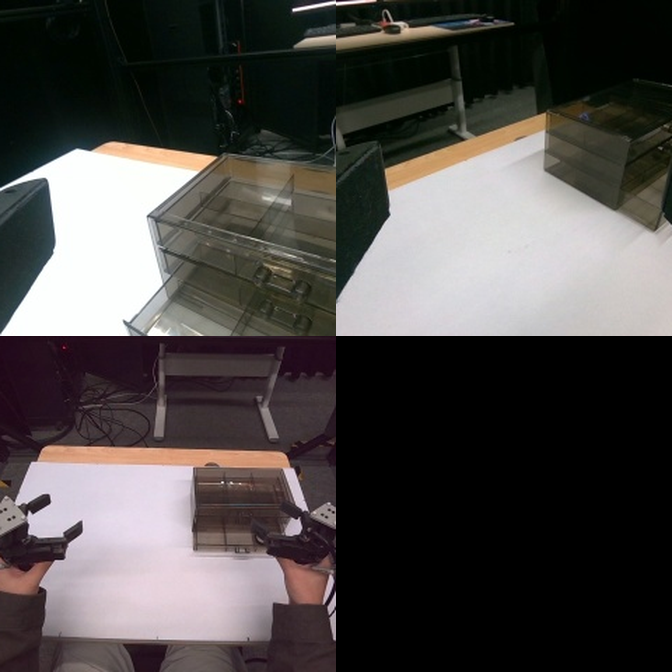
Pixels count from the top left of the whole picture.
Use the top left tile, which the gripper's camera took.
The bottom drawer @ (x=200, y=318) lies at roughly 274 mm from the camera.
The drawer box @ (x=262, y=224) lies at roughly 254 mm from the camera.
Pixel (x=215, y=41) lies at roughly 1848 mm from the camera.
Pixel (x=307, y=100) lies at roughly 1721 mm from the camera.
Pixel (x=10, y=137) lies at roughly 1140 mm from the camera.
Pixel (x=283, y=199) lies at roughly 288 mm from the camera.
Pixel (x=284, y=31) and pixel (x=102, y=118) differ in depth, and the closer of them is pixel (x=102, y=118).
